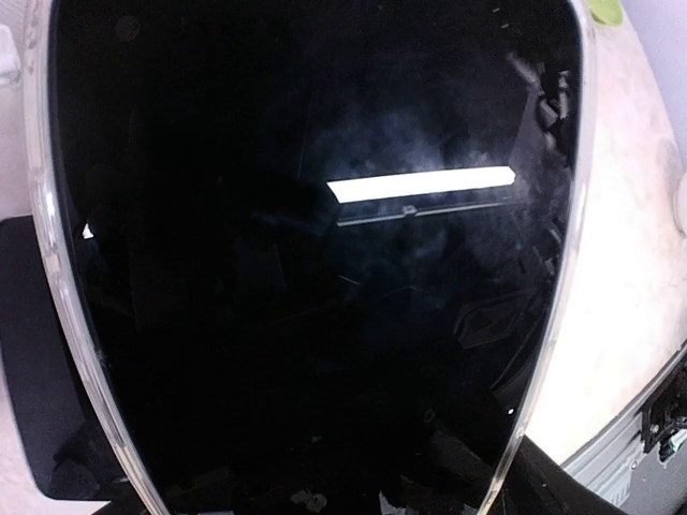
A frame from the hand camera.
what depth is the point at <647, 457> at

304 mm.

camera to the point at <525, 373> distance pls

63 mm.

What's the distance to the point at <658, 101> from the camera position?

370 mm.

